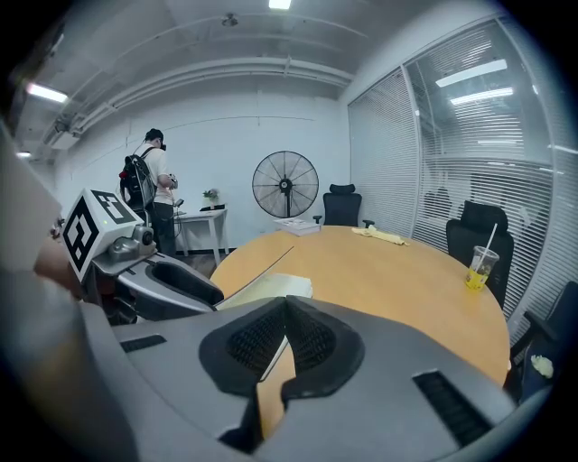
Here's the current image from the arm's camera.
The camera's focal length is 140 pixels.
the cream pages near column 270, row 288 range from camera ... 0.29 metres
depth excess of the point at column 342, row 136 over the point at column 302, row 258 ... 1.42 metres
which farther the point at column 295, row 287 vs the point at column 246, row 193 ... the point at column 246, row 193
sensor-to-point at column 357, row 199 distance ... 1.65 metres
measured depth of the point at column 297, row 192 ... 1.56 metres
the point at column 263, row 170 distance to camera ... 1.50 metres
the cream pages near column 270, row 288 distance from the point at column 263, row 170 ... 1.47 metres
